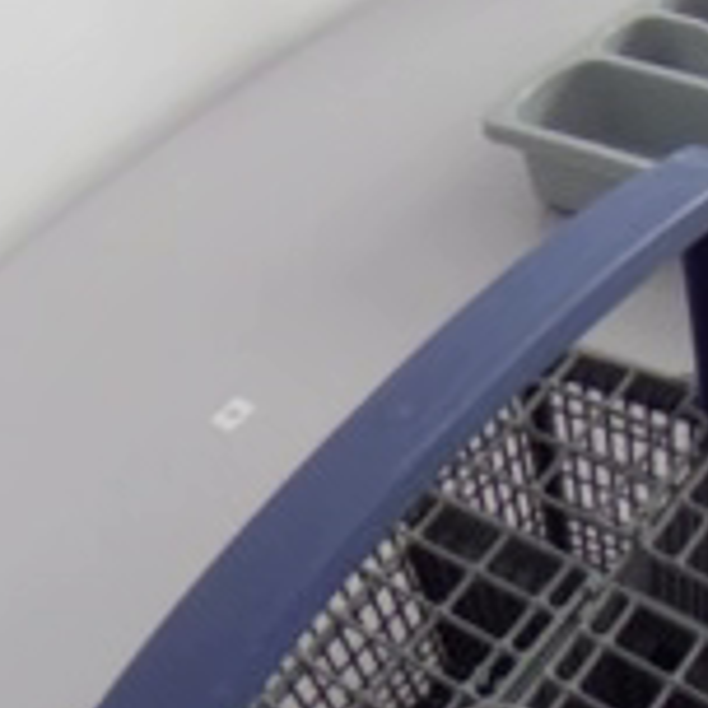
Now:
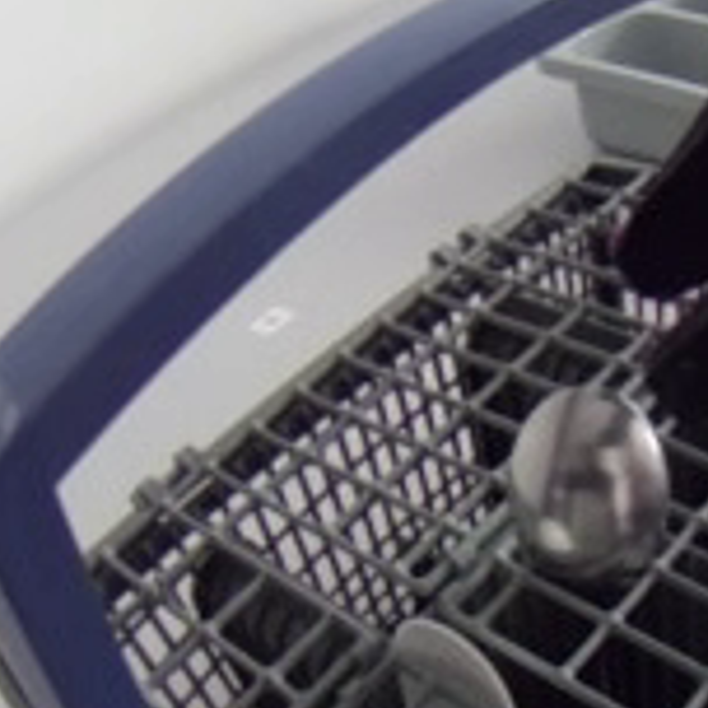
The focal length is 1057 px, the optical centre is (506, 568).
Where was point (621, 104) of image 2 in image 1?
[570, 173]
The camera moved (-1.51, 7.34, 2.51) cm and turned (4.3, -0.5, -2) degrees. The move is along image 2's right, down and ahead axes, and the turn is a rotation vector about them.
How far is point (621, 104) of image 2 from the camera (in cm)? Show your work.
Match in image 1: (570, 173)
Lens distortion: too large to triangulate
Depth ≈ 49.3 cm
